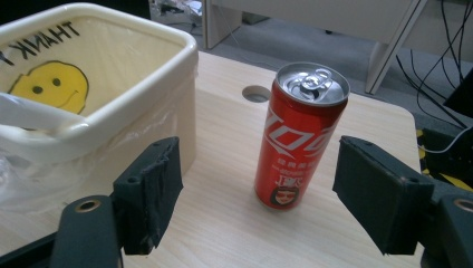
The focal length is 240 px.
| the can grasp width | 5 centimeters |
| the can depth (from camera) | 18 centimeters |
